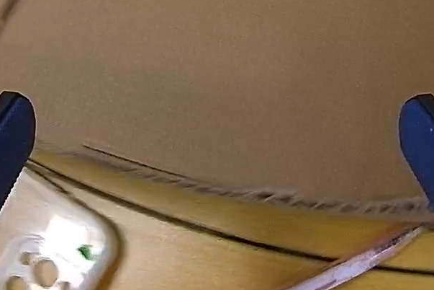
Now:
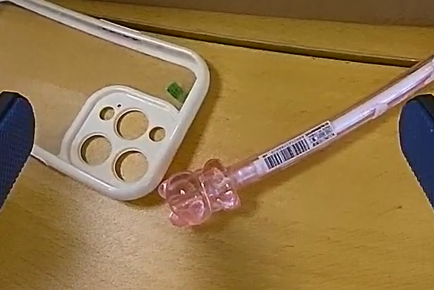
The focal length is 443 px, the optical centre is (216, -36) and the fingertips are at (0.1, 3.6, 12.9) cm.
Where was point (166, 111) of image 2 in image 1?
[75, 268]
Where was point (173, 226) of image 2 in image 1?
out of view
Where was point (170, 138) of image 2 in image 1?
out of view
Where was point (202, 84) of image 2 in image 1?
[109, 249]
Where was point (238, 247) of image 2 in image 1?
out of view
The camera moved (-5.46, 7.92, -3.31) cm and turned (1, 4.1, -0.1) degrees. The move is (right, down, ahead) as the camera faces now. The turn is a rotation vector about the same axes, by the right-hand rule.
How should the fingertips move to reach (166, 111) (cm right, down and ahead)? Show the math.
Same point in image 1: (75, 268)
Lens distortion: too large to triangulate
Depth by eye ≈ 18.7 cm
Right of the camera ≈ -2.2 cm
Down from the camera ≈ 6.4 cm
Offset = (right, down, depth) − fingertips = (-2.2, 6.4, 18.7) − (0.1, 3.6, 12.9) = (-2.3, 2.8, 5.8) cm
Between the fingers? no
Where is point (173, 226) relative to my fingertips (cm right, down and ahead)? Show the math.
Same point in image 1: out of view, so can't triangulate
Depth by eye ≈ 15.4 cm
Right of the camera ≈ -1.7 cm
Down from the camera ≈ 10.4 cm
Offset = (right, down, depth) − fingertips = (-1.7, 10.4, 15.4) − (0.1, 3.6, 12.9) = (-1.8, 6.8, 2.5) cm
Between the fingers? no
